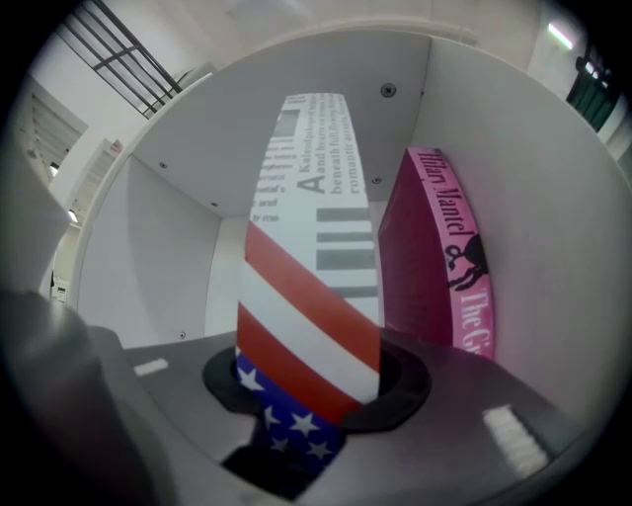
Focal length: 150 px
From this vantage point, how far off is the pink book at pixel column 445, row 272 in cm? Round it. 7
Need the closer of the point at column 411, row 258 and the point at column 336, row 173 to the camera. point at column 336, row 173
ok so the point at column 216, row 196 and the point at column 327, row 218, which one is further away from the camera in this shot point at column 216, row 196
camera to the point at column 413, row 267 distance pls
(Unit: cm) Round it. 11
